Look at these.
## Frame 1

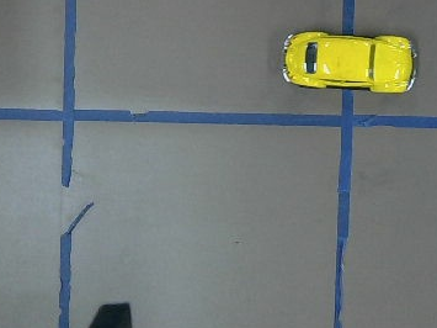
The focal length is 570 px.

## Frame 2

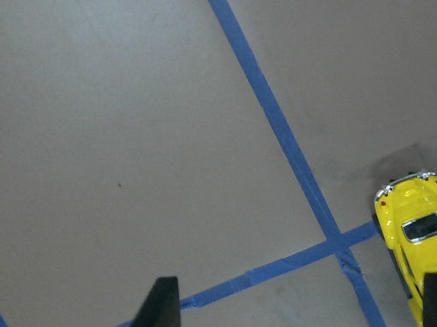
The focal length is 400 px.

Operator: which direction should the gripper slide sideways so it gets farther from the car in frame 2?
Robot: left
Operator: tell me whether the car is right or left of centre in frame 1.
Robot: right
